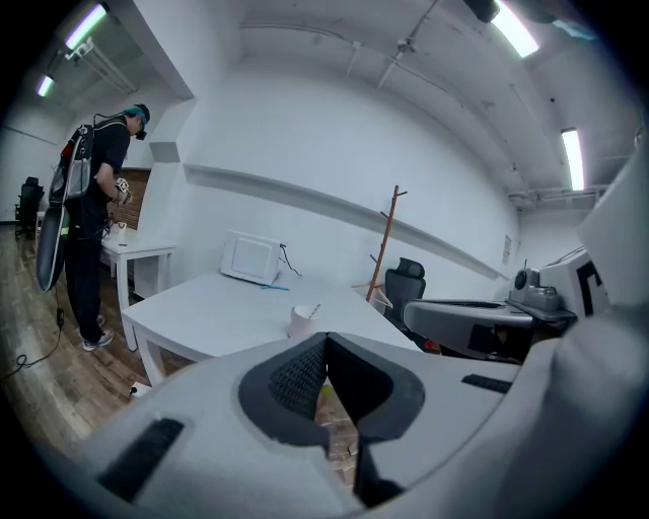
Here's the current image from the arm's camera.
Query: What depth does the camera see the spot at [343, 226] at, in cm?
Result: 142.4 cm
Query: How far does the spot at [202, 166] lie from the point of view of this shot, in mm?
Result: 1020 mm
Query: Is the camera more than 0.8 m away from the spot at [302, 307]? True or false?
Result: False
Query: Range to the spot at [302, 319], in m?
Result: 0.400 m
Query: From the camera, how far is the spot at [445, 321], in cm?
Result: 9.0 cm
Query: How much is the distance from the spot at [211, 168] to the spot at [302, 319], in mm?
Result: 1512 mm
